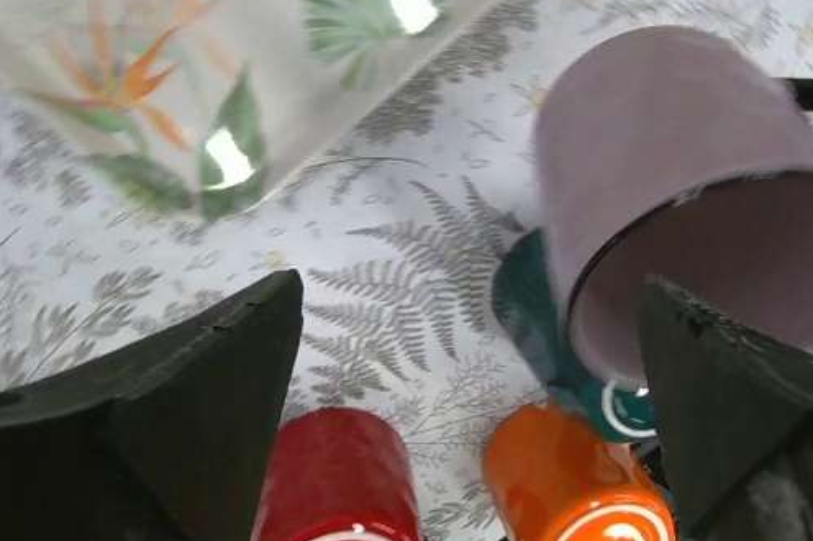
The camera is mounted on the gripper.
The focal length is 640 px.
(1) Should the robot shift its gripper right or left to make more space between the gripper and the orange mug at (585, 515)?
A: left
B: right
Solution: A: left
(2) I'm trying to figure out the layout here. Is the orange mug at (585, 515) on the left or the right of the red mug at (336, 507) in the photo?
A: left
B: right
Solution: B: right
